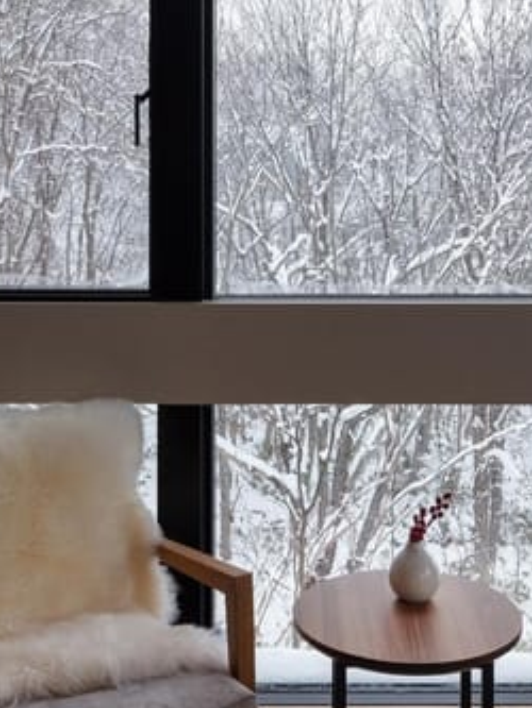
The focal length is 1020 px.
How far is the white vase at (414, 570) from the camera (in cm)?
224.2
